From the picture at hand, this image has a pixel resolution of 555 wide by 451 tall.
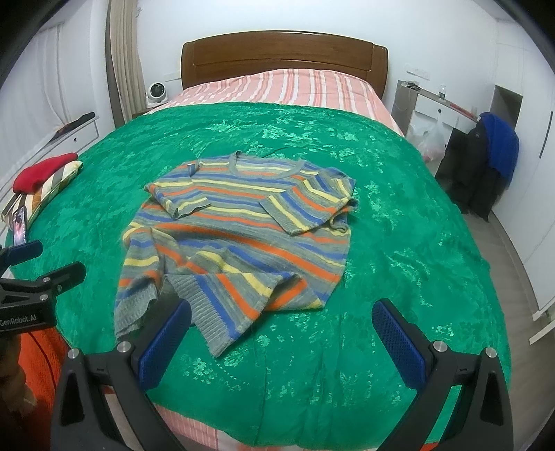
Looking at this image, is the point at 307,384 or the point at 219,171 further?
the point at 219,171

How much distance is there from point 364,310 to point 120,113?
108.41 inches

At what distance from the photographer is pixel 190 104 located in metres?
1.073

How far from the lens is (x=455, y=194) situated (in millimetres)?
1367

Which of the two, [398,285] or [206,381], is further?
[398,285]

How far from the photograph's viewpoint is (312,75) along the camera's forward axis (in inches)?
48.06

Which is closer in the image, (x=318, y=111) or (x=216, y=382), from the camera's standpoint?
(x=216, y=382)

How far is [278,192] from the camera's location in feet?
1.328

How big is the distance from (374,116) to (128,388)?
1.460 meters

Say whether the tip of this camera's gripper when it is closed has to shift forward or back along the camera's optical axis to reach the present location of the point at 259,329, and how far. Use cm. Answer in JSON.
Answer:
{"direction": "forward", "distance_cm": 9.5}

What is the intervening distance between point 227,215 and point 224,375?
0.248m

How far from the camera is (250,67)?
1.400 m

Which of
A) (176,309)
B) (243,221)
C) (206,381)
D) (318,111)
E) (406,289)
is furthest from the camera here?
(318,111)

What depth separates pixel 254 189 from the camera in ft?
1.354

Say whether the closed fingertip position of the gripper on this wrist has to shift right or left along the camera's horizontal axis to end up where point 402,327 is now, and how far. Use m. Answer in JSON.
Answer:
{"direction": "right", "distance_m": 0.055}

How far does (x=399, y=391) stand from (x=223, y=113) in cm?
108.4

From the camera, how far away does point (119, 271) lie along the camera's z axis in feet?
0.862

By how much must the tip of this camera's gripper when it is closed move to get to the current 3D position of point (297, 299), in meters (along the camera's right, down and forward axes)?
(0.018, 0.033, 0.105)

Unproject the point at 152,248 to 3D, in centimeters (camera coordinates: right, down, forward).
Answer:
(-16.2, 1.3, 23.8)

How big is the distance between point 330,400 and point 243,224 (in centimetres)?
27.2

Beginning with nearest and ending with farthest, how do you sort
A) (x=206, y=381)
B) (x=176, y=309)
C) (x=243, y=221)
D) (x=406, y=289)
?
(x=176, y=309)
(x=206, y=381)
(x=406, y=289)
(x=243, y=221)

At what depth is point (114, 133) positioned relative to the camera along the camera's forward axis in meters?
0.798

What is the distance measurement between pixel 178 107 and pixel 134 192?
3.334 ft

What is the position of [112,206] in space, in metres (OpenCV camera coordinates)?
(-0.379, -0.072, 0.372)

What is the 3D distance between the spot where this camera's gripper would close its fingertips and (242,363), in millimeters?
125

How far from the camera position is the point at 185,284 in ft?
0.750

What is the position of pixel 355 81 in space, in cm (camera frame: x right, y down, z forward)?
(56.5, -117.4, 121.1)
